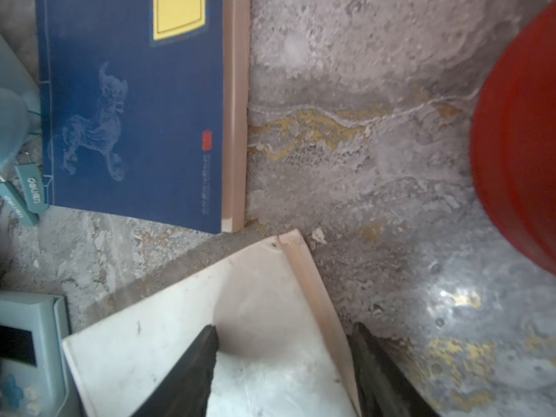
Centering the tool tip on the blue book at (x=138, y=119) calls for a sideways translation of 0.07 m left.
The gripper's vertical error to the blue book at (x=138, y=119), expressed in its own frame, is 0.07 m up.
The distance from the fingertips to the white Robinson Crusoe book at (x=189, y=325) is 0.04 m.
Along where the gripper points, the separation between its tips and the blue book at (x=138, y=119) is 0.05 m.
